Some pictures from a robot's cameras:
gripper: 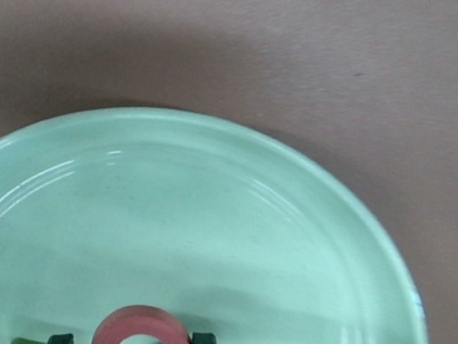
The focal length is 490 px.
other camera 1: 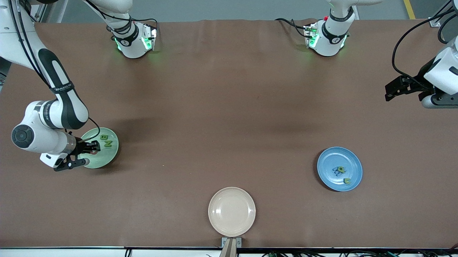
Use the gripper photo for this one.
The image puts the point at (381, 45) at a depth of 172 mm.
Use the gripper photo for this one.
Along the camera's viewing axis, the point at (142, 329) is 142 mm out.
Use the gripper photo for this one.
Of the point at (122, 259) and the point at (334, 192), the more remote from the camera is the point at (122, 259).
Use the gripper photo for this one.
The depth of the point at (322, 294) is 186 mm.
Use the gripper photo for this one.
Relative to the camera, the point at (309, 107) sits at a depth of 175 mm.
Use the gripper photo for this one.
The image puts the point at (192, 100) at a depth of 171 mm.
